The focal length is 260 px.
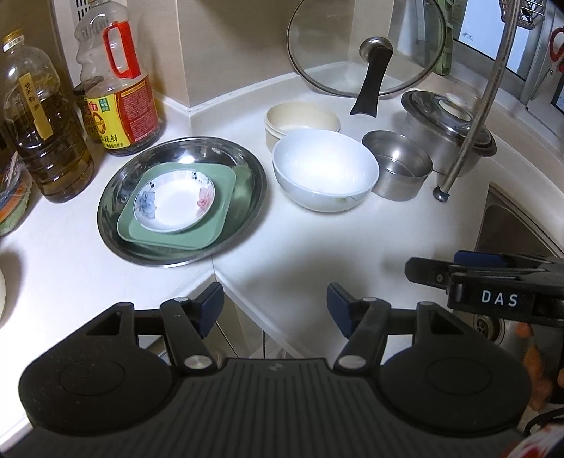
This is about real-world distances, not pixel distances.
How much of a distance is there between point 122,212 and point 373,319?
0.318 meters

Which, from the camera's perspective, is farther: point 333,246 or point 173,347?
point 333,246

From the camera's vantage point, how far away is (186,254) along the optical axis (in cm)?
25.9

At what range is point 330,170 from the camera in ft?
1.084

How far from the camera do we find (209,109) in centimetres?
38.5

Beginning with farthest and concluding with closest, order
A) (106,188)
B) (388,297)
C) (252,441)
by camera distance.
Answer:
1. (106,188)
2. (388,297)
3. (252,441)

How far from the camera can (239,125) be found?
17.43 inches

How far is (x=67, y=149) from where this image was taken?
0.290m

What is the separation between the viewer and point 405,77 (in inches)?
20.00

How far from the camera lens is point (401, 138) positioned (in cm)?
36.5

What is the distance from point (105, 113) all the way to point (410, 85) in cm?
64.0

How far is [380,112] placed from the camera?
1.703 ft

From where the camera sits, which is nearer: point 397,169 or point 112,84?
point 112,84

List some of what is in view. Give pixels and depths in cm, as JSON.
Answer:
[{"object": "white countertop", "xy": [317, 254], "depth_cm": 28.8}, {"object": "red handle", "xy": [130, 51], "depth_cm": 27.8}, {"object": "green square plate", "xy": [226, 197], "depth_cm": 32.2}, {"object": "small floral saucer", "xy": [175, 201], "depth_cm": 31.6}]

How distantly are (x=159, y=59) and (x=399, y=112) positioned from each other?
52.3 cm

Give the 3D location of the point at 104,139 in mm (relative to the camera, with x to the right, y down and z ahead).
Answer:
(-288, -143, 357)

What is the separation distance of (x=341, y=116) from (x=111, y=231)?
1.490ft

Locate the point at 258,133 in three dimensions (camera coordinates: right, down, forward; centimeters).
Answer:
(-3.0, -15.5, 43.0)
